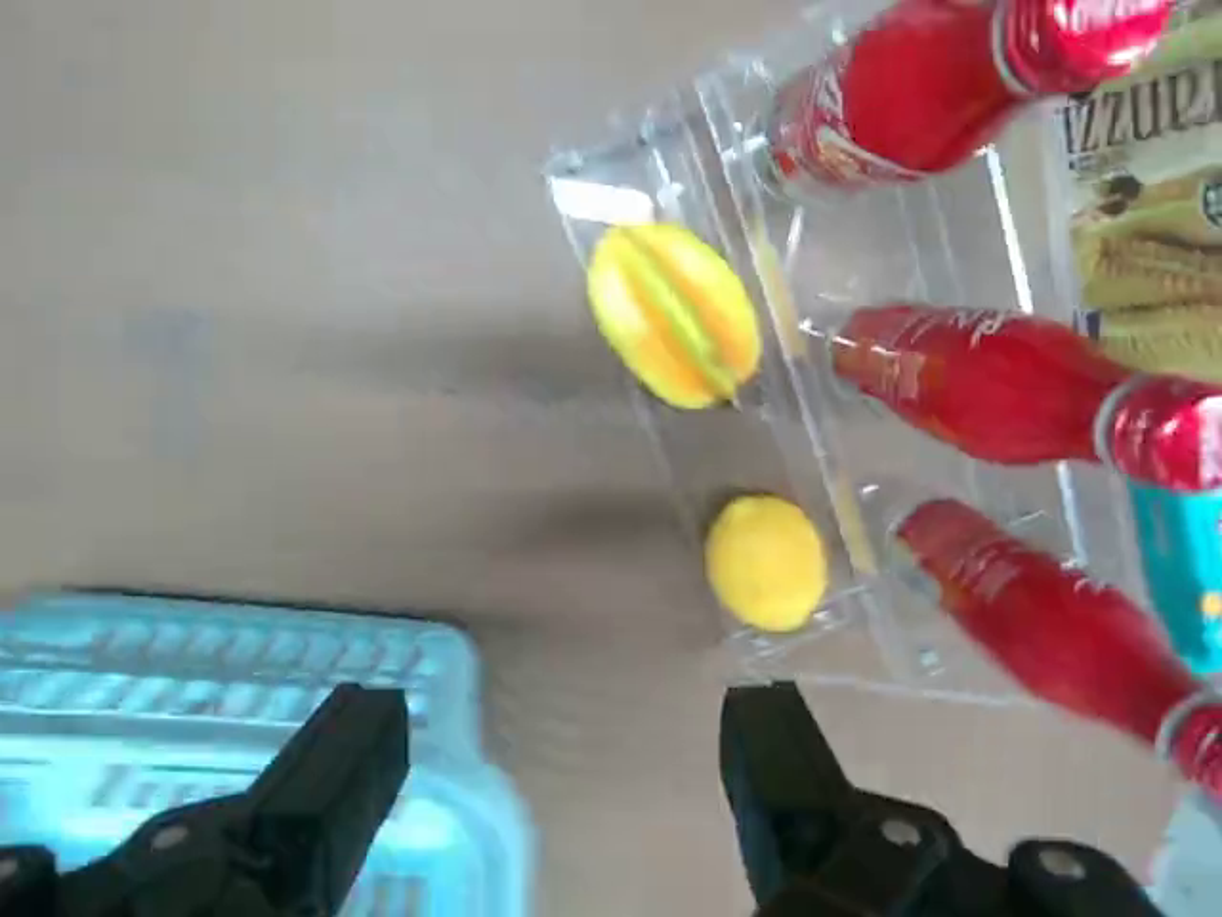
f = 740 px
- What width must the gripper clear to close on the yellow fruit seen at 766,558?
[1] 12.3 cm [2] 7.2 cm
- [2] 7.2 cm
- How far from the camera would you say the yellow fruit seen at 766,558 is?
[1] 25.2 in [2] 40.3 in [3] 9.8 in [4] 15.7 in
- [4] 15.7 in
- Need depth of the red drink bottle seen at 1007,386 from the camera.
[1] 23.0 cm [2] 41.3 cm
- [1] 23.0 cm
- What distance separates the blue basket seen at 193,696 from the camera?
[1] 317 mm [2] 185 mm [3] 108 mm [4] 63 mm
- [1] 317 mm
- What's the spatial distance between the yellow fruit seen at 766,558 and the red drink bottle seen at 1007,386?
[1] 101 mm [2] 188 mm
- [2] 188 mm
